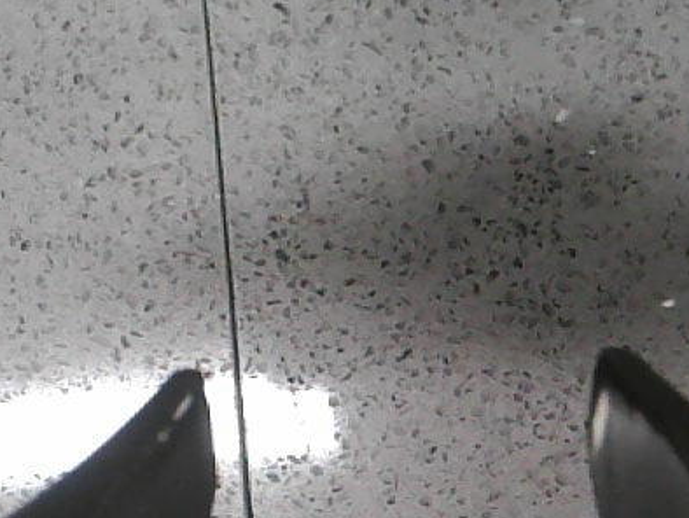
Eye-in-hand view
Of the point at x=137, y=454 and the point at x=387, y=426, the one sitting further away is the point at x=387, y=426.
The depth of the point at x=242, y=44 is 22 centimetres.
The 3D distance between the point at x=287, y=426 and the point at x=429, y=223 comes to 6 centimetres.
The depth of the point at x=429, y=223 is 22 centimetres.
